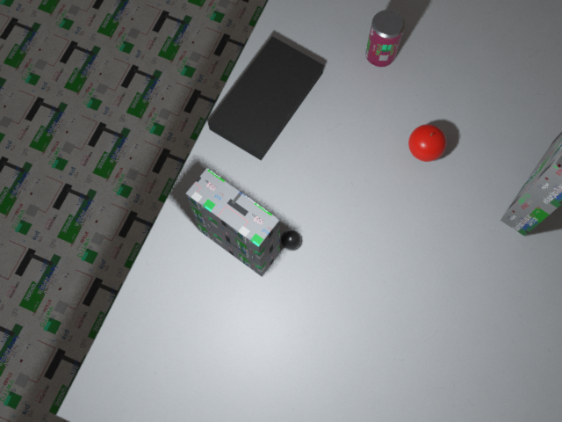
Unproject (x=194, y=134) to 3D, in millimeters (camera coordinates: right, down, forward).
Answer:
(-293, -260, 2371)

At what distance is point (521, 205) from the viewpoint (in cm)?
130.1

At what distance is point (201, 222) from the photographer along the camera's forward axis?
1309 mm

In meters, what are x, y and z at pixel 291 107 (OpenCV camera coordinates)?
(0.023, -0.213, 1.443)

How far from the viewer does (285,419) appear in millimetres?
1282

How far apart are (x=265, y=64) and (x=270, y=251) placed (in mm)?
429

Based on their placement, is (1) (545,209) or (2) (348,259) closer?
(1) (545,209)

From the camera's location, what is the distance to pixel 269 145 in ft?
4.70

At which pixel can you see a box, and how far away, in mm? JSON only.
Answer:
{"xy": [266, 98], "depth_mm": 1450}

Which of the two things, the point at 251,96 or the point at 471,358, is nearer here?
the point at 471,358

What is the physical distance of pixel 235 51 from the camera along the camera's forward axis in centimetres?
247.2

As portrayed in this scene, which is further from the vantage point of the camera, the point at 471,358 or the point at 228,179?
the point at 228,179

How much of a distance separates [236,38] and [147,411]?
5.100 feet

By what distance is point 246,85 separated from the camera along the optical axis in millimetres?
1459

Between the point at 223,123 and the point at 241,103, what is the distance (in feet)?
0.19

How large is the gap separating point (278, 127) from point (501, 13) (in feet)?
1.90

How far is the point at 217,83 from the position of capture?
7.980 feet

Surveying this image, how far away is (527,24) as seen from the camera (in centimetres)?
155.0
